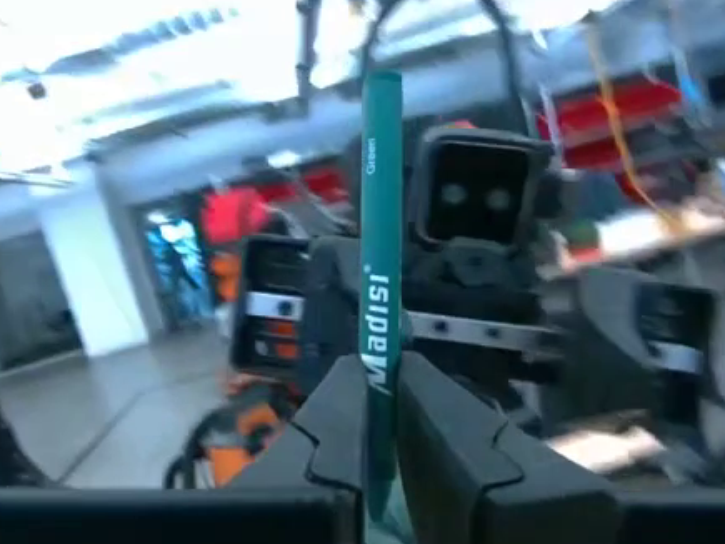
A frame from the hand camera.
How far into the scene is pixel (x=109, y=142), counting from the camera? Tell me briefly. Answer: Close to 458 cm.
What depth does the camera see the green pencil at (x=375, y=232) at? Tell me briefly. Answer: Approximately 10 cm.
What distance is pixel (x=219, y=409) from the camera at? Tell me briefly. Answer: Depth: 230 cm.
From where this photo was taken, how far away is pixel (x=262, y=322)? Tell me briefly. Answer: 21 cm.
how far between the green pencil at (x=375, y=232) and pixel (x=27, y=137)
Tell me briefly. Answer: I get 522 cm.
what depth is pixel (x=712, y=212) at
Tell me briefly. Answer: Roughly 233 cm.
